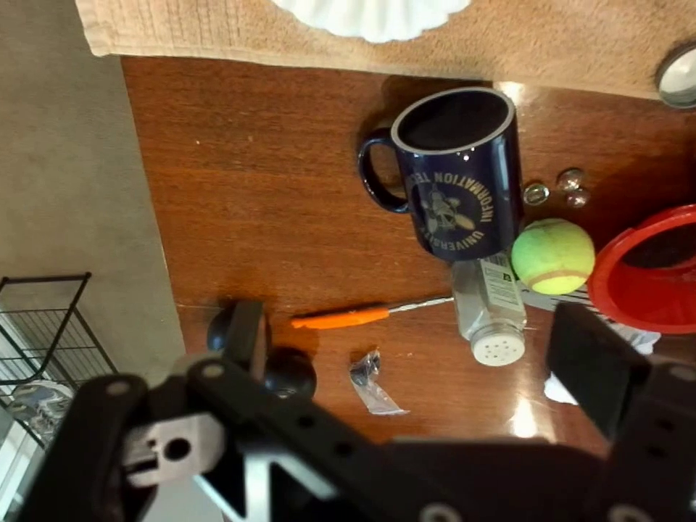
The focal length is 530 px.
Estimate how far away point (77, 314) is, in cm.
174.0
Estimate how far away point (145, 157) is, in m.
0.441
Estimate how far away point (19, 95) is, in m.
1.263
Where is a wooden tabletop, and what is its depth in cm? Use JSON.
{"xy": [278, 196], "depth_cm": 46.0}
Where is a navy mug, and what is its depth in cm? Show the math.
Location: (465, 190)
Edges: (433, 94), (447, 261)
Span in pixels = √((447 - 433)² + (261 - 94)²) = 168 px
Actual span ≈ 12.0 cm
Distance = focal length × actual span / span in pixels = 530 × 12.0 / 168 = 37.9 cm
